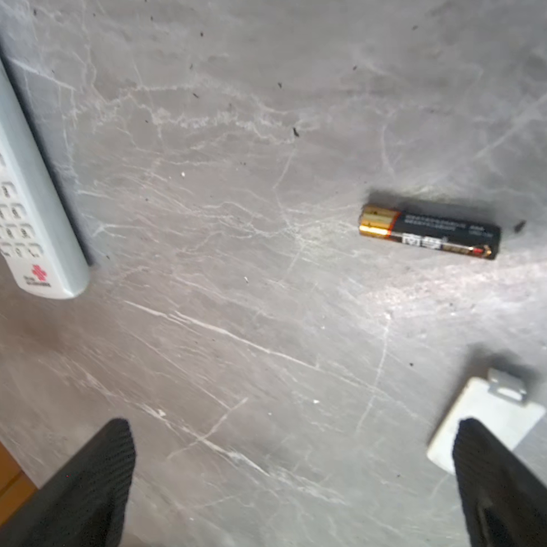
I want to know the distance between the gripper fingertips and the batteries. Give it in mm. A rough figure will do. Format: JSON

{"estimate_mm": 69}

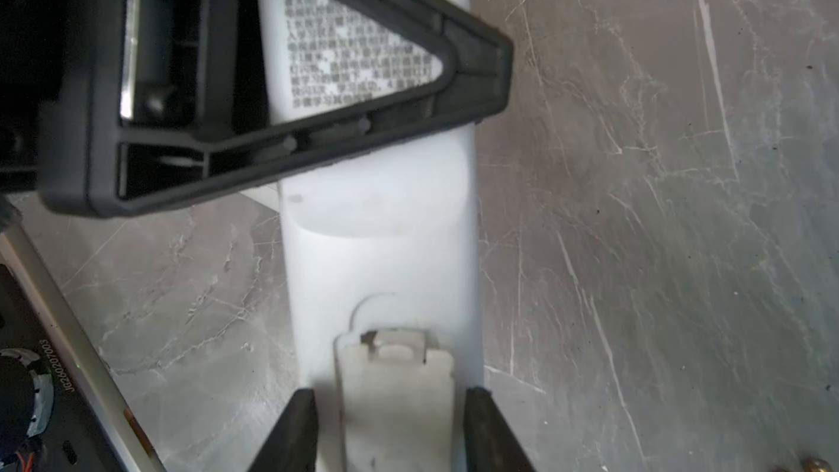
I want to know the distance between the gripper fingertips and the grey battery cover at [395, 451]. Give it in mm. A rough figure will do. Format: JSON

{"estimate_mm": 8}

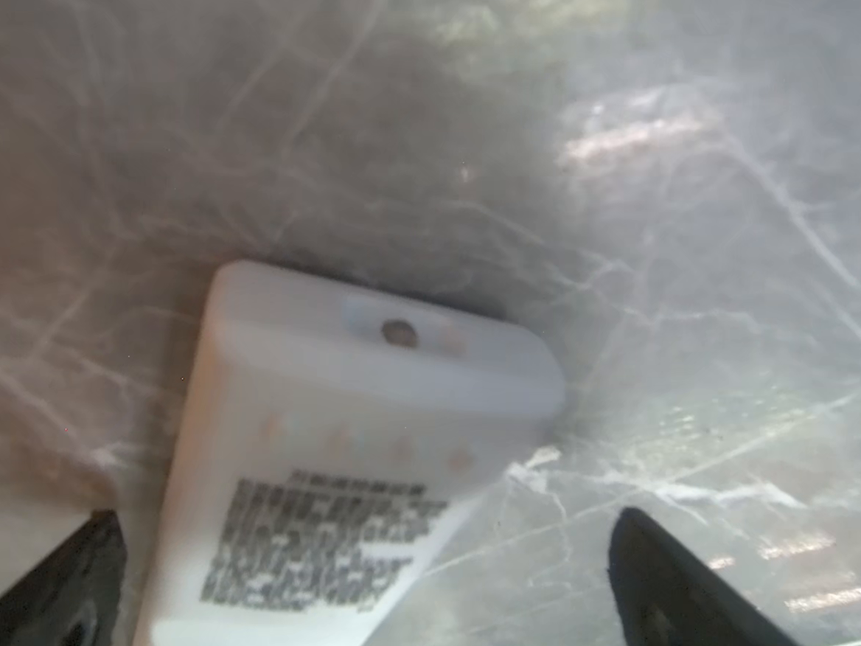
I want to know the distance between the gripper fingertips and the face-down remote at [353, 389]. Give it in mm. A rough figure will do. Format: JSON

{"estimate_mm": 49}

